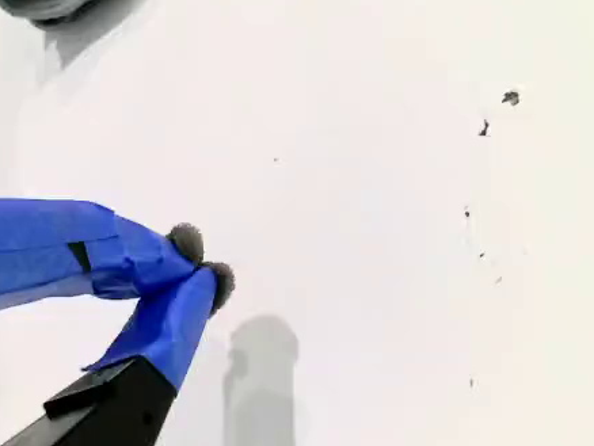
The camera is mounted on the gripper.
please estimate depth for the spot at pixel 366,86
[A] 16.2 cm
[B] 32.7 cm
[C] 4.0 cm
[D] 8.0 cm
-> A
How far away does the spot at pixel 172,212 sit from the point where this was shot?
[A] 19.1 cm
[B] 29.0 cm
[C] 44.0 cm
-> A
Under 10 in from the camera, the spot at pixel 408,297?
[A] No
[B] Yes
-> B
